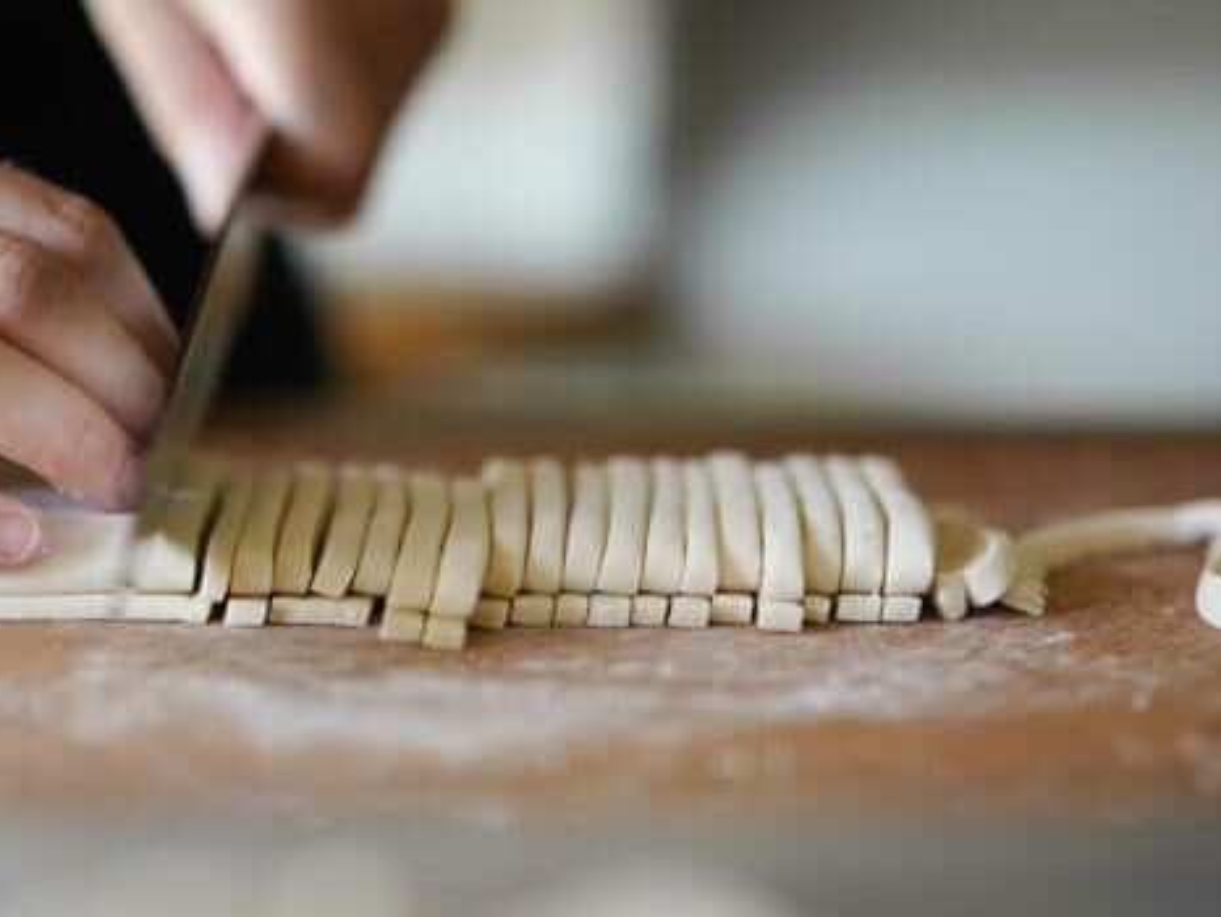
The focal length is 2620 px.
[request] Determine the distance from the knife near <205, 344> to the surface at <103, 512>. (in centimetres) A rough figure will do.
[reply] roughly 7 centimeters
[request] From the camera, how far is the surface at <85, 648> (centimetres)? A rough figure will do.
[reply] roughly 48 centimeters
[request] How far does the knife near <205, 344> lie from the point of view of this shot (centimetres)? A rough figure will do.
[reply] roughly 54 centimeters
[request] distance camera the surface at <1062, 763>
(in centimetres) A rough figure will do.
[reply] roughly 44 centimeters
